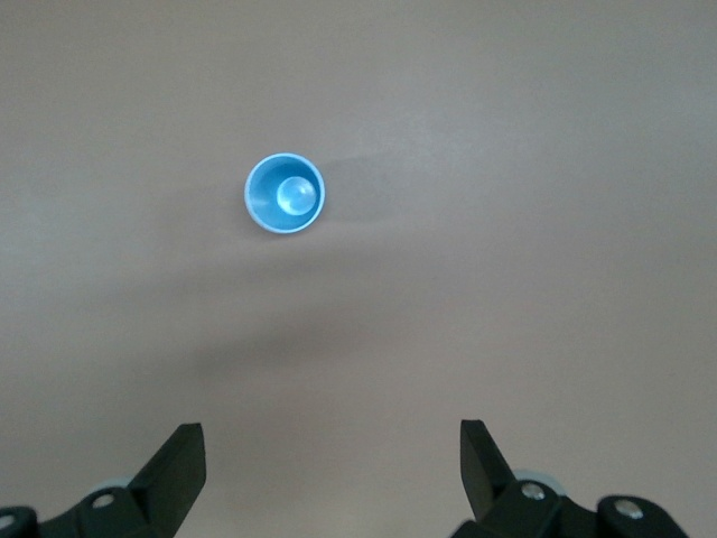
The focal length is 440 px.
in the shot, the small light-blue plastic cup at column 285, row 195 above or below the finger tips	above
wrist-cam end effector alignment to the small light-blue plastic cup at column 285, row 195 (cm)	left by 8.0 / up by 10.9
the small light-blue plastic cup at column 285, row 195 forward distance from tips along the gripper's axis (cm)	39.3
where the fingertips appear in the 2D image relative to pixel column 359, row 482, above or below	above
